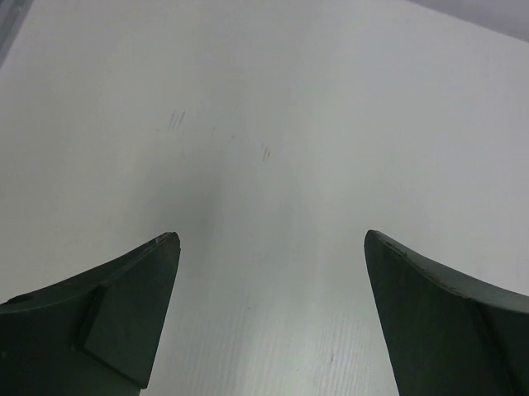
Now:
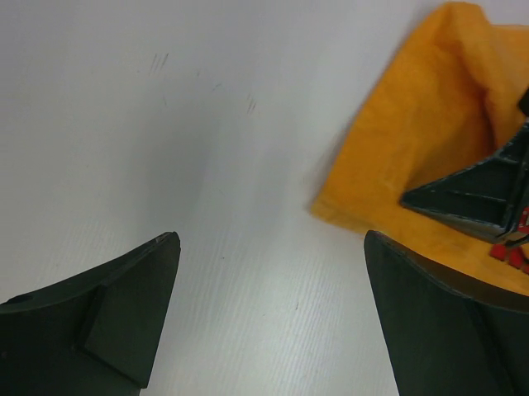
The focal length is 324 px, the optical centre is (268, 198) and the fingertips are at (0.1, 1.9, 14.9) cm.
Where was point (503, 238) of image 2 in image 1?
out of view
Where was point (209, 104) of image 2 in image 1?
[225, 155]
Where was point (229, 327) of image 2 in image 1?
[261, 386]
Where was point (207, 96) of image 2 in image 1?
[223, 147]
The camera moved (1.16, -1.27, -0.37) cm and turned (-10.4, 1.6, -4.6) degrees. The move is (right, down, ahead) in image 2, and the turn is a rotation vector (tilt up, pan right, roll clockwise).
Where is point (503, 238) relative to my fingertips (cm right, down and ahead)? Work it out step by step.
Same point in image 1: out of view, so can't triangulate
Depth ≈ 27.4 cm
Right of the camera ≈ 20.2 cm
Down from the camera ≈ 3.5 cm
From the fingertips = (right, down, depth) − fingertips = (20.2, 3.5, 27.4) − (0.1, 1.9, 14.9) = (20.1, 1.6, 12.5) cm
Would the fingertips close on that exact spot? no
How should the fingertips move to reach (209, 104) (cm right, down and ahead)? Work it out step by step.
Same point in image 1: (225, 155)
Lens distortion: small
Without the rotation = (225, 155) rotated by (10.4, -1.6, 4.6) degrees = (220, 89)
Parallax in y = 89 − 104 = -15 px
Pixels from centre = 89 − 198 = -109 px
Depth = (focal length × move down − pixels from centre × move ahead) ÷ parallax = (324 × (-1.27) − (-109) × (-0.37)) ÷ (-15) = (-411.48 − 40.33) ÷ (-15) = -451.81 ÷ (-15) = 30.1 cm
Right of the camera = (x − centre x) × depth ÷ focal length = (209 − 268) × 30.1 ÷ 324 = -5.5 cm
Down from the camera = (y − centre y) × depth ÷ focal length = (104 − 198) × 30.1 ÷ 324 = -8.7 cm
From the fingertips = (right, down, depth) − fingertips = (-5.5, -8.7, 30.1) − (0.1, 1.9, 14.9) = (-5.6, -10.6, 15.2) cm
Would the fingertips close on that exact spot? no
